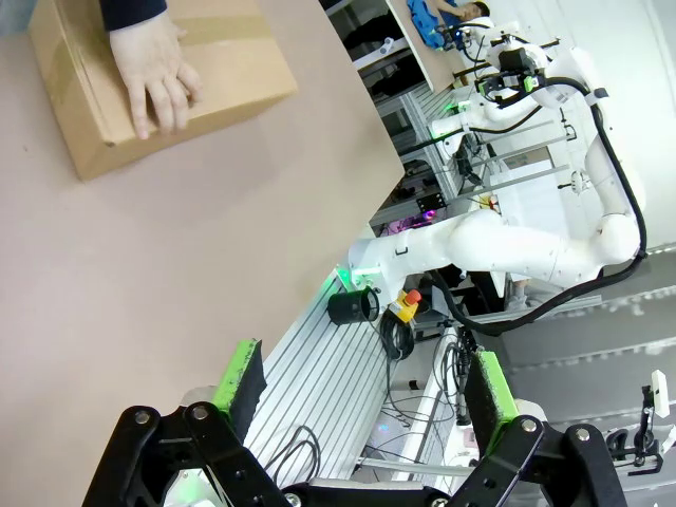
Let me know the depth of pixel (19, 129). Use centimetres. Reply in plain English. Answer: About 31.9 centimetres from the camera.
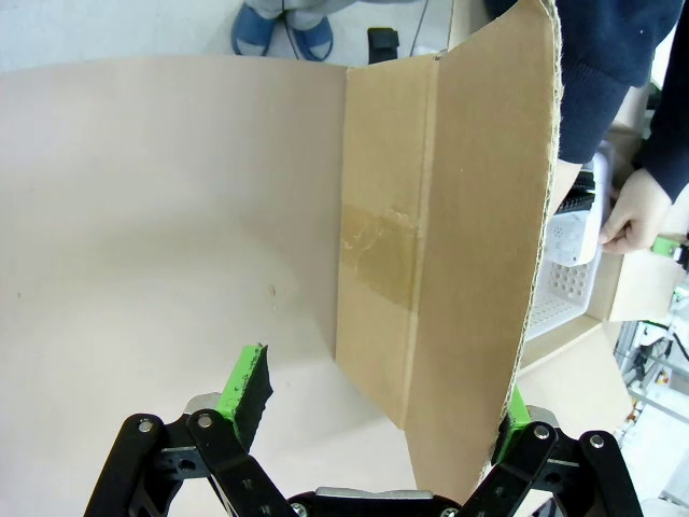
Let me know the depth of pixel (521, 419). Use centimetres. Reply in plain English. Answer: About 10.3 centimetres from the camera.
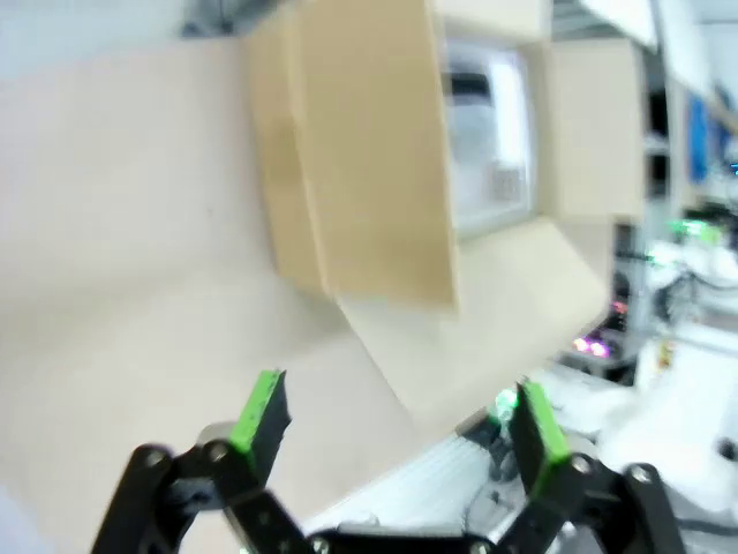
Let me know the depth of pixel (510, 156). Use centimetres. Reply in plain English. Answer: About 48.2 centimetres from the camera.
